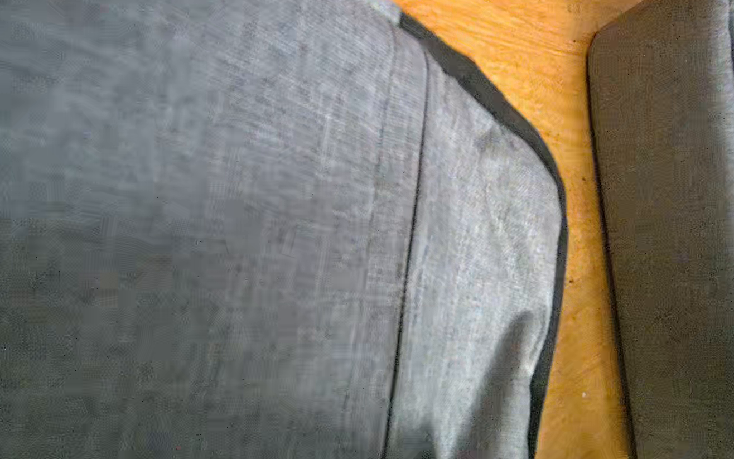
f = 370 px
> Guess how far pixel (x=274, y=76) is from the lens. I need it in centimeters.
Roughly 8.2 cm from the viewpoint.
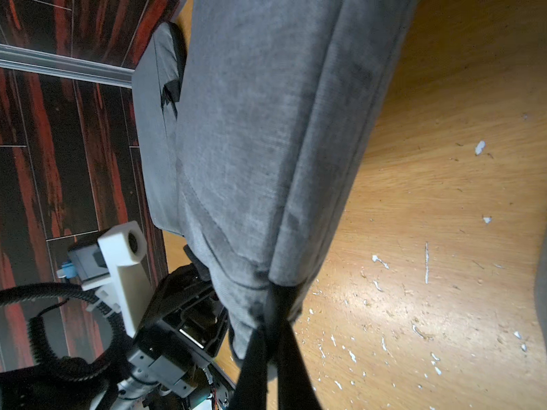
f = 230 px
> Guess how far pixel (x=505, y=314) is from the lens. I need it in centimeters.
Roughly 16.1 cm from the viewpoint.
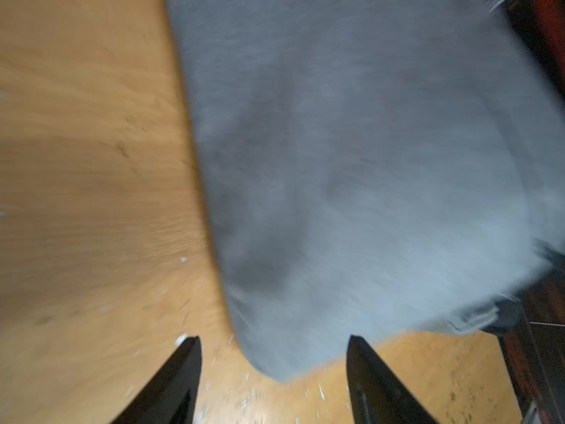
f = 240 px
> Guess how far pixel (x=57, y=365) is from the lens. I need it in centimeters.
Roughly 13.3 cm from the viewpoint.
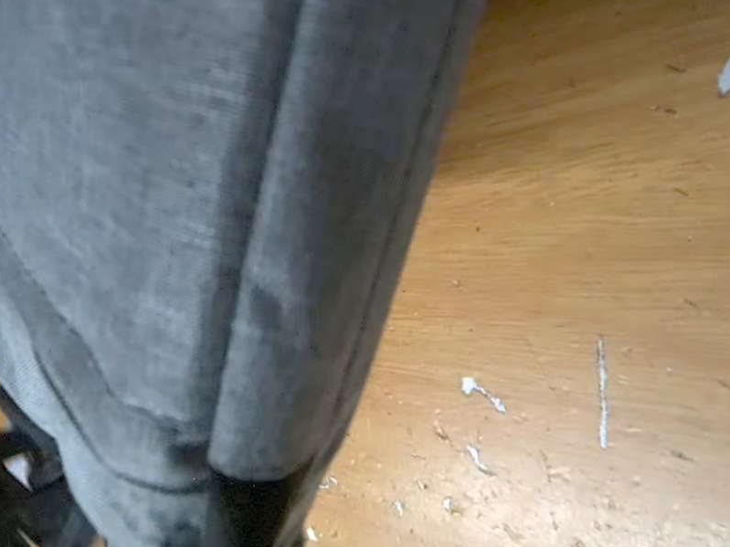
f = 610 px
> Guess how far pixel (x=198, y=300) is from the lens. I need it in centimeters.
Roughly 7.7 cm from the viewpoint.
